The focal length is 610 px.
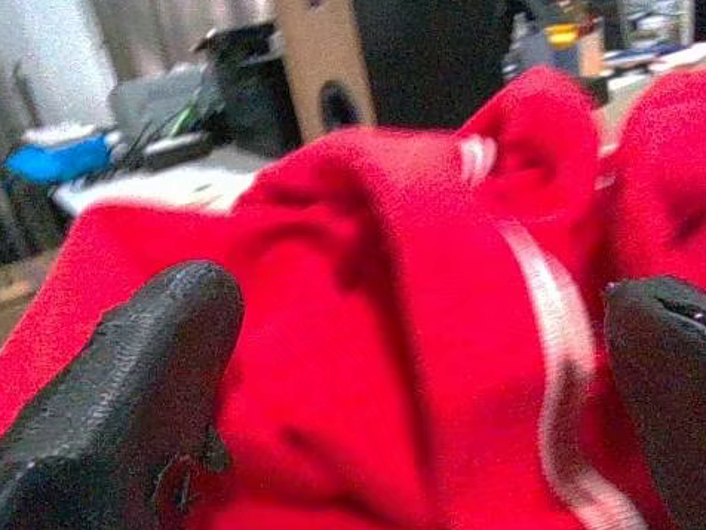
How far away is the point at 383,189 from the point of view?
0.116 m

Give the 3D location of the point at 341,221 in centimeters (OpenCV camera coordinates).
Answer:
(-0.2, -0.9, 13.2)

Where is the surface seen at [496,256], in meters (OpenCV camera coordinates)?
(0.027, -0.002, 0.112)

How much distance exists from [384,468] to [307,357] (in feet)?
0.086

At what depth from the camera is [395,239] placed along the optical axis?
0.368 ft

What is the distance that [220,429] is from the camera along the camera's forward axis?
110 millimetres

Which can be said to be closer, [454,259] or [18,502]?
[18,502]

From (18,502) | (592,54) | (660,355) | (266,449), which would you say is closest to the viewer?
(18,502)

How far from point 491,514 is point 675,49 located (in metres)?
1.276

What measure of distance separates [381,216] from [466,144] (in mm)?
47

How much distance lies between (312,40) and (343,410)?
82.5 centimetres

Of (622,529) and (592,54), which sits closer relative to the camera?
(622,529)

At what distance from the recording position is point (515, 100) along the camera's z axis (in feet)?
0.492

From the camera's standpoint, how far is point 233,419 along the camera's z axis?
11.1cm

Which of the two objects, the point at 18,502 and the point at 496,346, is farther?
the point at 496,346

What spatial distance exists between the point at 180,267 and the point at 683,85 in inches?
4.88

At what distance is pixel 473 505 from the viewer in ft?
0.334

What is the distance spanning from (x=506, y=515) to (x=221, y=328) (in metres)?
0.057

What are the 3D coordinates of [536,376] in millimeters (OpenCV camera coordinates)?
(32, 19, 104)

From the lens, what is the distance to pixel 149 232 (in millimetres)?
136

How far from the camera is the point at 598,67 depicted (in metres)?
1.011

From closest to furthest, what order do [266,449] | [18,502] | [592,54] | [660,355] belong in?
1. [18,502]
2. [660,355]
3. [266,449]
4. [592,54]

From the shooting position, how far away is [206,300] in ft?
0.293
